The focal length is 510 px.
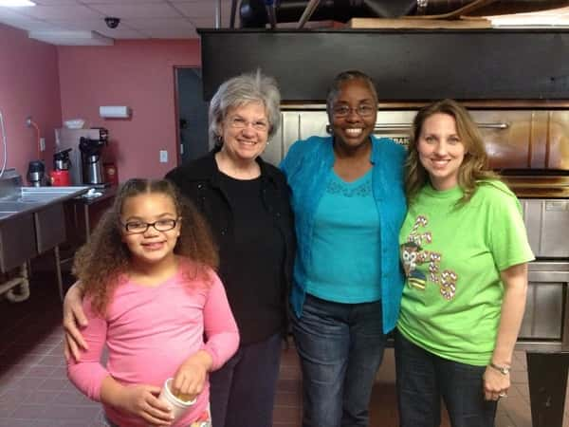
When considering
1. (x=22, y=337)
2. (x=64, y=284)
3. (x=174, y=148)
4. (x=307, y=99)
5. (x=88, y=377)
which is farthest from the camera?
(x=174, y=148)

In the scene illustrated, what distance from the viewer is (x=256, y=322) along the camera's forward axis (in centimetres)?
137

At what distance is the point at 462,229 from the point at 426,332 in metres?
0.30

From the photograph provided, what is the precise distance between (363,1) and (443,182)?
0.97 m

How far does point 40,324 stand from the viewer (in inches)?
138

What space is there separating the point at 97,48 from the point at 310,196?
14.7 feet

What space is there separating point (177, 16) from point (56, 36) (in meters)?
1.38

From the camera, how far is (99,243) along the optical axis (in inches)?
47.3

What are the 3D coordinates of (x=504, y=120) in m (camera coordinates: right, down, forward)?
(0.82, -0.34, 1.89)

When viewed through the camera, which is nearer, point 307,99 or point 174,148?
point 307,99

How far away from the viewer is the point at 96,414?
7.86 ft

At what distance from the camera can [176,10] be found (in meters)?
3.89

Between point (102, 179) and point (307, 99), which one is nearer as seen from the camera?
point (307, 99)

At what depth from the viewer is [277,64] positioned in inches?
72.8

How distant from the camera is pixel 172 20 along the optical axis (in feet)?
13.8

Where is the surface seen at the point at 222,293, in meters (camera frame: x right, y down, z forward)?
(-0.15, 0.19, 1.24)

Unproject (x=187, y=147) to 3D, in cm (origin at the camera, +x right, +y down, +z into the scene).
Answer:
(-120, -82, 632)

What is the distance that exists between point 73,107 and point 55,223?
2.07 metres

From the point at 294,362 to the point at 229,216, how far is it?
74.8 inches

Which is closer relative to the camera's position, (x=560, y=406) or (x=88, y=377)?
(x=88, y=377)

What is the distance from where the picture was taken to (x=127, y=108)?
5.14 metres

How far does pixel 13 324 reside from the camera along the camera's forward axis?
3.51 metres

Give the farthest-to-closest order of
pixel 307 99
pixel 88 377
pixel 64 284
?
pixel 64 284, pixel 307 99, pixel 88 377
